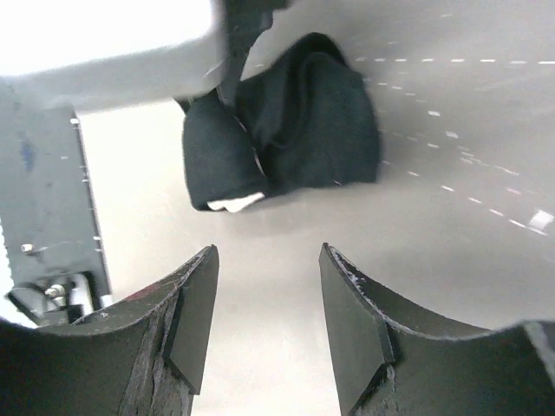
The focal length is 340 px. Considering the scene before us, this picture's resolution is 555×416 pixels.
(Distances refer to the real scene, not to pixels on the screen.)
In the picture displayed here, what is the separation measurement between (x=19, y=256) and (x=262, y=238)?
9.47 inches

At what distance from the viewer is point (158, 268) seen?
270 mm

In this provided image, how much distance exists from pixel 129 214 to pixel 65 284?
0.092 m

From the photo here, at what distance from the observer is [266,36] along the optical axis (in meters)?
0.229

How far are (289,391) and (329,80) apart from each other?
0.687ft

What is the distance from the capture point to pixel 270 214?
23.6cm

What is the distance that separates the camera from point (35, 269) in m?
0.306

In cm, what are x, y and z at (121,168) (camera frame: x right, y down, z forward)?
(-12.7, -3.5, 27.6)

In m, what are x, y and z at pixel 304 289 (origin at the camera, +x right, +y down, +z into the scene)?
(0.019, 0.054, 0.231)

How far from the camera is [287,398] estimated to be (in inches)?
9.44

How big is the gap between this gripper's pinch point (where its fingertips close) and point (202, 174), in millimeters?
74

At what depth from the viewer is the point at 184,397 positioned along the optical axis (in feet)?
0.307

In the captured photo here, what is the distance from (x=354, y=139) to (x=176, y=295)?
0.447ft

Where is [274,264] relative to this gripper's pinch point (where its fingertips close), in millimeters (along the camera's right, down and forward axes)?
(2, 17, 88)

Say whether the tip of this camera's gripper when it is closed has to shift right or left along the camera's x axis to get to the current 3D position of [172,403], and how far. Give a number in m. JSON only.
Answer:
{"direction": "left", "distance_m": 0.022}

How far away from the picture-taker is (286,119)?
0.207m

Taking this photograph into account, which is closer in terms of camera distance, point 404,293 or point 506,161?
point 506,161

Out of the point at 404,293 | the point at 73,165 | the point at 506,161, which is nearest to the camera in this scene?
the point at 506,161

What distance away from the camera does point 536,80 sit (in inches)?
7.09

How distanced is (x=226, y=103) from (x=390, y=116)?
3.89 inches

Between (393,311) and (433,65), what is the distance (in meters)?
0.170

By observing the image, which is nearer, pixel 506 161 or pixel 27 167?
pixel 506 161

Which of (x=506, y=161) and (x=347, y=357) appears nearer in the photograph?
(x=347, y=357)

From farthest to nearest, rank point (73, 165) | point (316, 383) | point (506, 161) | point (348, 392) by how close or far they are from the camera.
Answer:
1. point (73, 165)
2. point (316, 383)
3. point (506, 161)
4. point (348, 392)

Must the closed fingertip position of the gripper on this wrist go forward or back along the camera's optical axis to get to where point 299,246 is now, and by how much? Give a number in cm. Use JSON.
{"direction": "forward", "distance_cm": 8.1}

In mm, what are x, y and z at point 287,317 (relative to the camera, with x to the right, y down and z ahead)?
(7, 74, 236)

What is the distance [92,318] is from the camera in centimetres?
7.8
